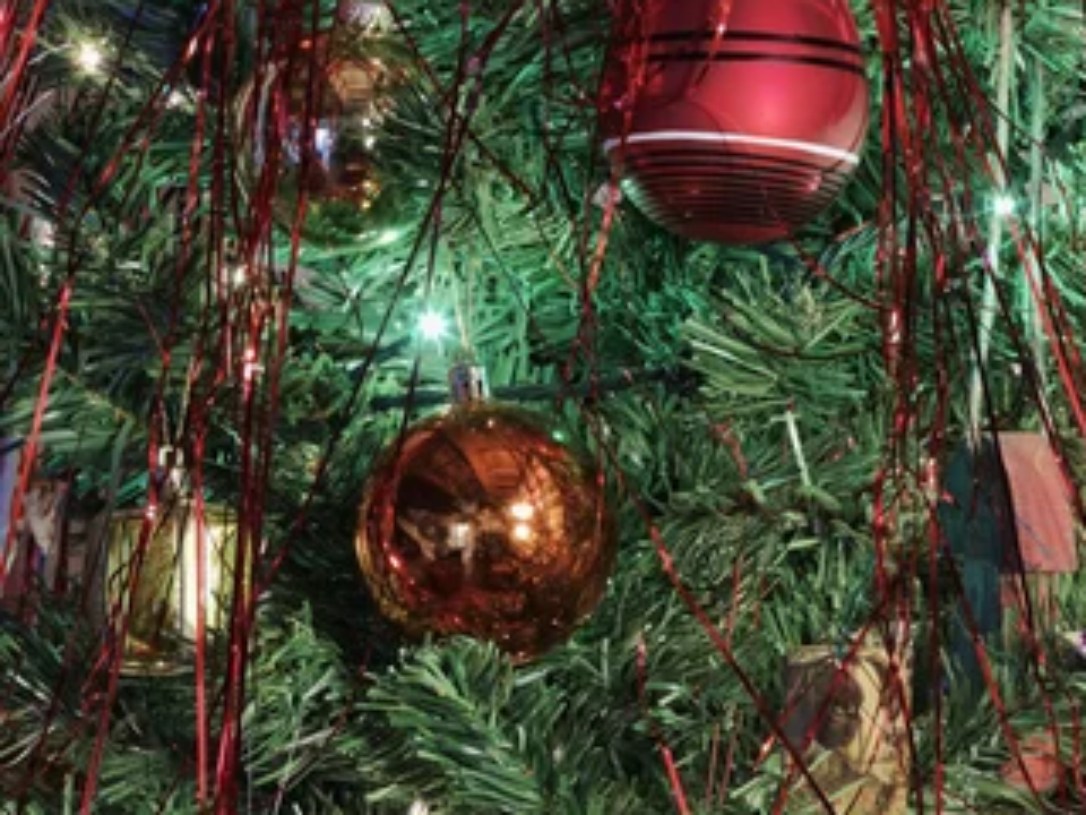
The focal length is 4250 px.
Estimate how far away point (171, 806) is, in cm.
105.2
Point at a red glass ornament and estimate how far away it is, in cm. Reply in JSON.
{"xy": [738, 56], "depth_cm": 99.7}
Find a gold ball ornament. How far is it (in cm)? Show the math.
Location: (487, 531)
Opposite edges: (371, 480), (605, 585)
Size in the image = √((605 - 371)² + (585 - 480)²) = 256 px
Actual size ≈ 6.1 cm
Distance = focal length · actual size / size in the image = 4250 · 6.1 / 256 = 101.3 cm
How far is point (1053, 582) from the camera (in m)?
1.040
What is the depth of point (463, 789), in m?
1.016
